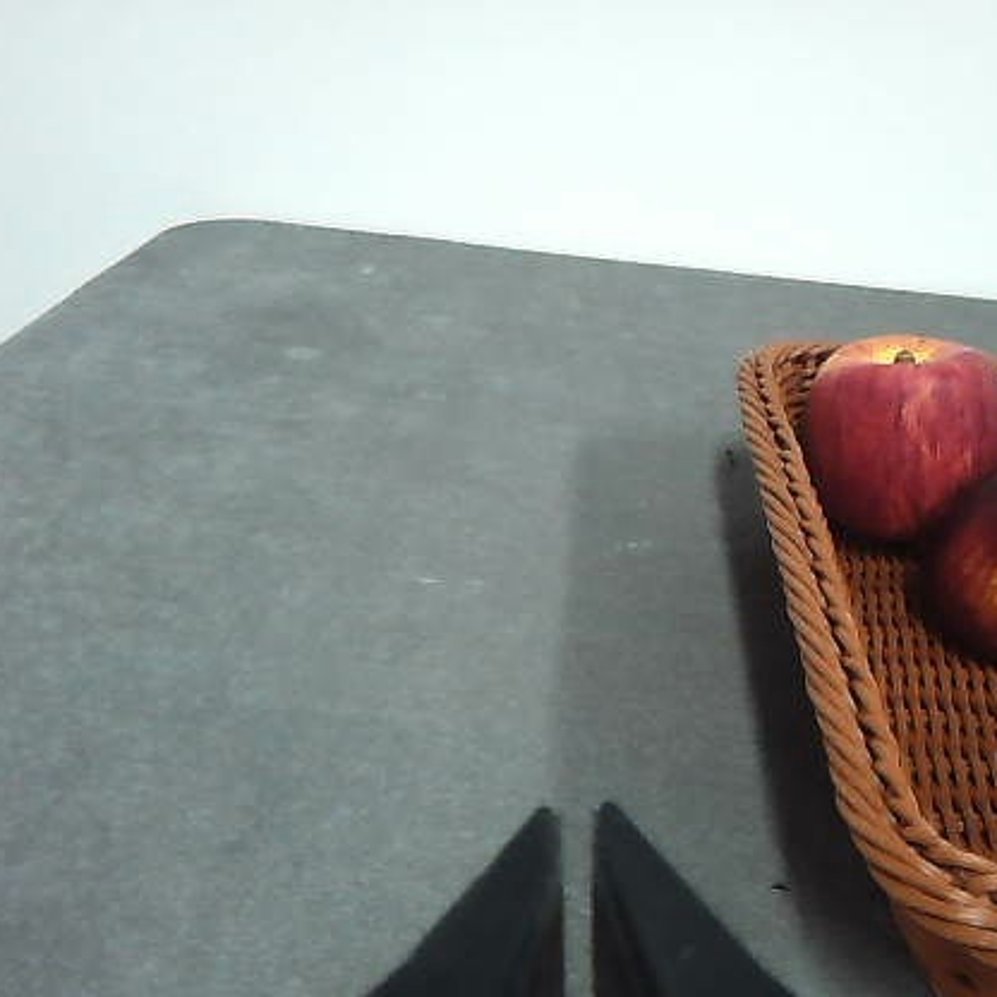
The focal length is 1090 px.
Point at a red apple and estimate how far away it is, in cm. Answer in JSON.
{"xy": [904, 425], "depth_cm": 36.2}
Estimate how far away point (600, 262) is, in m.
0.710
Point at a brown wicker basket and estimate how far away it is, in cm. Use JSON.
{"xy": [940, 736], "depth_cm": 31.6}
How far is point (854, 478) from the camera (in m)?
0.376
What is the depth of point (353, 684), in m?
0.328
